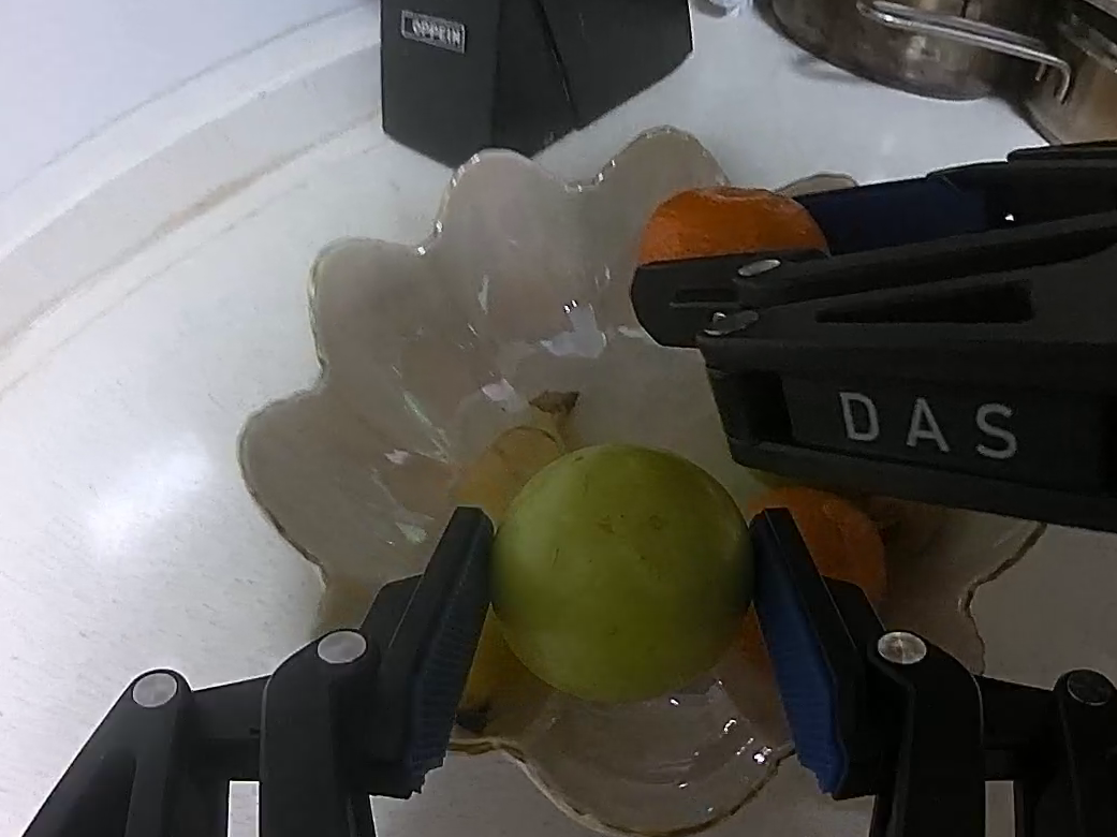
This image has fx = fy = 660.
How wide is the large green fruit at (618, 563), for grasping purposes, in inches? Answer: I'd put it at 1.7 inches.
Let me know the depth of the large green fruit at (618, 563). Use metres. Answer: 0.095 metres, roughly.
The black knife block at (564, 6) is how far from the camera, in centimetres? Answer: Depth: 25.8 centimetres.
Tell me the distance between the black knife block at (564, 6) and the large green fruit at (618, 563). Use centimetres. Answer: roughly 24.6 centimetres
